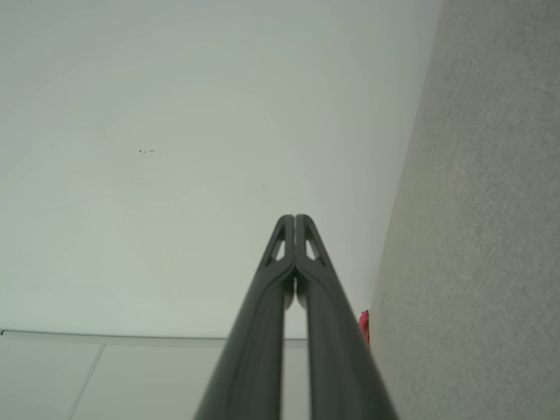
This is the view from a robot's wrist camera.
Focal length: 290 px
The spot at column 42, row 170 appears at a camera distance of 66 cm.
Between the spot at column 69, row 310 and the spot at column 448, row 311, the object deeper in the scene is the spot at column 69, row 310.
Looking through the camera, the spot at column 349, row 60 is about 49 cm away.
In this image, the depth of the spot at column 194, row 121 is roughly 58 cm.
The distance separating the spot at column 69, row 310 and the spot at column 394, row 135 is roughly 106 cm.
